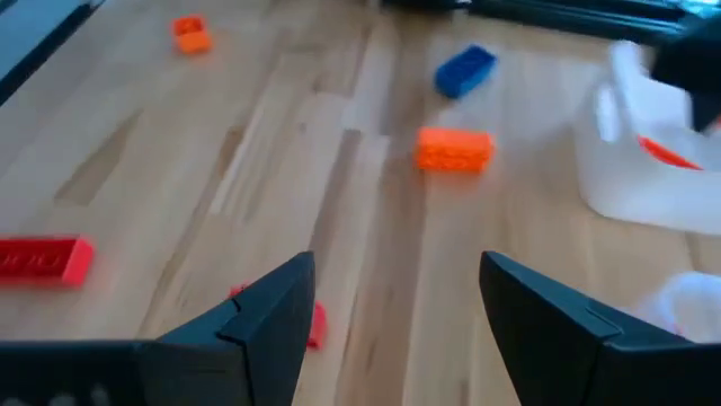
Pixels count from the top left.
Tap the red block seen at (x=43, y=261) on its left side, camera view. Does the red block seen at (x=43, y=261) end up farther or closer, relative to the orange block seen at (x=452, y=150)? Closer.
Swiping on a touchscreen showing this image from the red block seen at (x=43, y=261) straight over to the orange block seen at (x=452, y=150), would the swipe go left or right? Right.
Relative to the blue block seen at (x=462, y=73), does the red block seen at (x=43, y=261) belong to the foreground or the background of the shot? The foreground.
